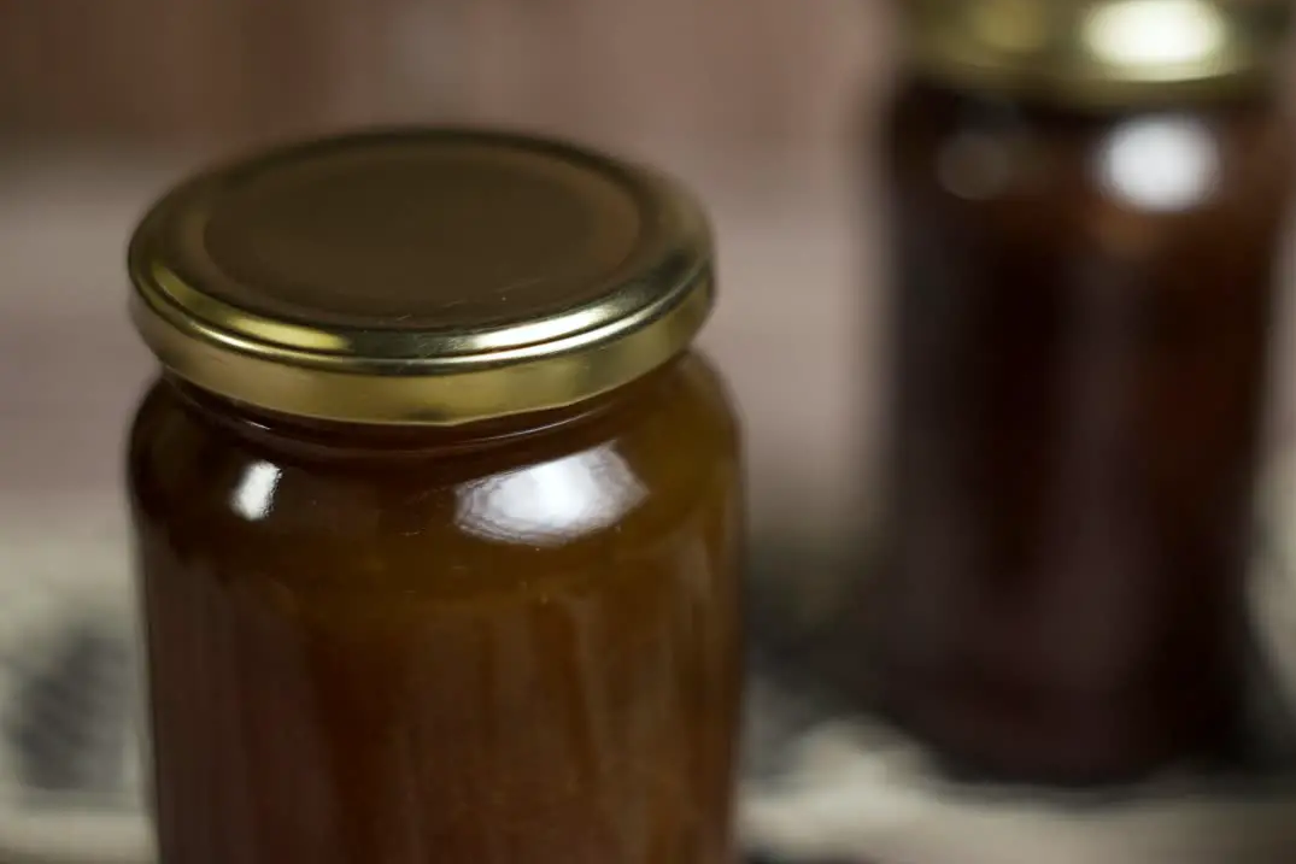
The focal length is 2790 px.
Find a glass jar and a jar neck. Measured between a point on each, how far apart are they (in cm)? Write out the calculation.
Glass jar: pixel (433, 507), depth ≈ 32.7 cm
Jar neck: pixel (406, 432), depth ≈ 32.2 cm
Difference across the image ≈ 0.9 cm
Depth difference = 32.7 − 32.2 = 0.5 cm
Straight-line distance = √(difference across the image² + depth difference²) = √(0.9² + 0.5²) = 1.0 cm
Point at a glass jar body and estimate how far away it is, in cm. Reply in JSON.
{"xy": [1075, 425], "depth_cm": 44.4}
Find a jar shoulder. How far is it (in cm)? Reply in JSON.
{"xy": [444, 486], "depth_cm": 32.8}
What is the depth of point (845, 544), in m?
0.531
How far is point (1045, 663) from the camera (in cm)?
46.1
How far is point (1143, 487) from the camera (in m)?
0.449
